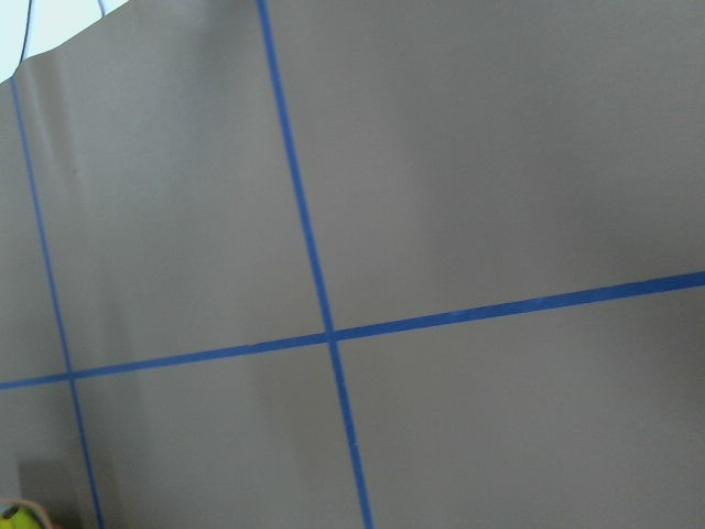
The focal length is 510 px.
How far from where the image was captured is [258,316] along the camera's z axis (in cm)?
52.3

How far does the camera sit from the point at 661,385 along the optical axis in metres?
0.37

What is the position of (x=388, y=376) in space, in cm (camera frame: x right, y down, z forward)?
(3.2, 10.4, 46.4)

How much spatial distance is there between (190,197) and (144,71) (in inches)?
6.02

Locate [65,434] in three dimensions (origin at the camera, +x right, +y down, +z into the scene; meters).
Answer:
(-0.387, 0.232, 0.683)

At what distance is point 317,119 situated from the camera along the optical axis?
474mm

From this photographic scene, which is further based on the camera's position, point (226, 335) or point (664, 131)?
point (226, 335)

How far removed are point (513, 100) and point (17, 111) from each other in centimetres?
63.7

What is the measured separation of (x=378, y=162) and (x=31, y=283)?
0.53 metres

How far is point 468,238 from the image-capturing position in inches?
16.59

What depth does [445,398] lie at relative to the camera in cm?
44.2

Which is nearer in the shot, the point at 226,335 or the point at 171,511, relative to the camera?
the point at 226,335

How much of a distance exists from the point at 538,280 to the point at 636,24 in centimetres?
19.4

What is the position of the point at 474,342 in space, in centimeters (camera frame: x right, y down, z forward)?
(10.2, 6.7, 42.6)

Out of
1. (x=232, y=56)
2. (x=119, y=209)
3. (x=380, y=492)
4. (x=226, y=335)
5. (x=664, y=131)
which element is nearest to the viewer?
(x=664, y=131)

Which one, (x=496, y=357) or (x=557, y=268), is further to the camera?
(x=496, y=357)

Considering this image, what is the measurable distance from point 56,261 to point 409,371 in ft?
1.61

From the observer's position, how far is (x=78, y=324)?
651 millimetres

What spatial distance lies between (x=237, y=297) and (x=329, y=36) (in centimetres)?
27.1

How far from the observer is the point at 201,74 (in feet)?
1.74

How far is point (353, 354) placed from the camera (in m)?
0.48

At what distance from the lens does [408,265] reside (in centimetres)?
44.7

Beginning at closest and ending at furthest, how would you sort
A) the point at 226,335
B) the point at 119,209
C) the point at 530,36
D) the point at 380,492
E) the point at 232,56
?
the point at 530,36 < the point at 380,492 < the point at 232,56 < the point at 226,335 < the point at 119,209
